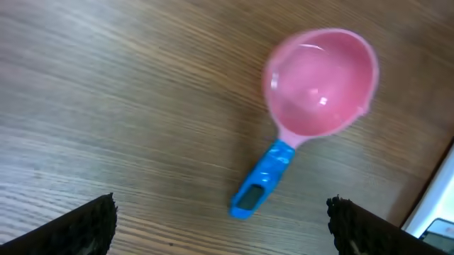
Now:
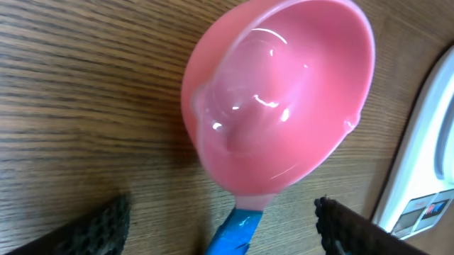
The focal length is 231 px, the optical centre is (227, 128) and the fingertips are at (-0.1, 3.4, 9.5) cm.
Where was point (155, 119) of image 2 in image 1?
[247, 84]
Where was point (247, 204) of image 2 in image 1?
[288, 139]
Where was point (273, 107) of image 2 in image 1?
[314, 92]
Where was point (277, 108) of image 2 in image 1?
[317, 93]
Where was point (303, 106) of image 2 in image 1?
[335, 98]
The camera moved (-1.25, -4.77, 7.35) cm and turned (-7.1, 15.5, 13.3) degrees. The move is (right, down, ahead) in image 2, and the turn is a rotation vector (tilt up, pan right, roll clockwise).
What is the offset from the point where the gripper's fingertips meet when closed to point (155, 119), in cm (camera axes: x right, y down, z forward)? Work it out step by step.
Same point in image 1: (247, 84)
Lens distortion: small
With the camera's turn undone = (247, 84) rotated by (7.1, -15.5, -13.3) degrees = (169, 56)
Disparity in y = 56 - 119 = -63 px
Pixels from centre = 56 - 128 = -72 px
Depth = (focal length × move down - pixels from centre × move ahead) / disparity = (231 × (-4.77) - (-72) × 7.35) / (-63) = (-1101.87 - (-529.2)) / (-63) = -572.67 / (-63) = 9.1 cm
Right of the camera = (x - centre x) × depth / focal length = (155 - 227) × 9.1 / 231 = -2.8 cm
Down from the camera = (y - centre y) × depth / focal length = (119 - 128) × 9.1 / 231 = -0.4 cm
From the fingertips = (right, down, depth) - fingertips = (-2.8, -0.4, 9.1) - (-0.1, 3.4, 9.5) = (-2.7, -3.8, -0.4) cm
Between the fingers? no
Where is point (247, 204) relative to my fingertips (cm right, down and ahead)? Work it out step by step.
Same point in image 1: (288, 139)
Lens distortion: small
With the camera's turn undone = (288, 139) rotated by (7.1, -15.5, -13.3) degrees = (222, 104)
Disparity in y = 104 - 204 = -100 px
Pixels from centre = 104 - 128 = -24 px
Depth = (focal length × move down - pixels from centre × move ahead) / disparity = (231 × (-4.77) - (-24) × 7.35) / (-100) = (-1101.87 - (-176.4)) / (-100) = -925.47 / (-100) = 9.3 cm
Right of the camera = (x - centre x) × depth / focal length = (247 - 227) × 9.3 / 231 = 0.8 cm
Down from the camera = (y - centre y) × depth / focal length = (204 - 128) × 9.3 / 231 = 3.1 cm
From the fingertips = (right, down, depth) - fingertips = (0.8, 3.1, 9.3) - (-0.1, 3.4, 9.5) = (0.9, -0.3, -0.2) cm
Between the fingers? yes
